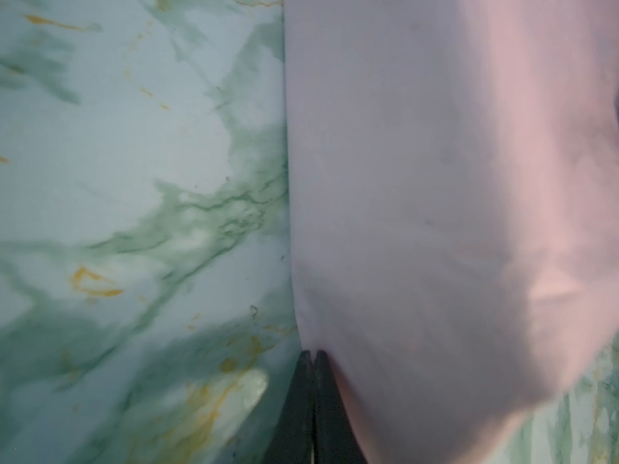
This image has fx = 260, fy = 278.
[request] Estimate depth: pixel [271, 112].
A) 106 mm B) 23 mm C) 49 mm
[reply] A) 106 mm
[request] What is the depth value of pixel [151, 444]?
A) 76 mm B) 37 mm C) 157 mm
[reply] A) 76 mm
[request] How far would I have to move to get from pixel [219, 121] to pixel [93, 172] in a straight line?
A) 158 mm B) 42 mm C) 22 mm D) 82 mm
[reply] B) 42 mm
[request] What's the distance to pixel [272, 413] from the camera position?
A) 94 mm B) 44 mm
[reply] A) 94 mm
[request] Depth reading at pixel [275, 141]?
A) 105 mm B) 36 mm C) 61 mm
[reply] A) 105 mm
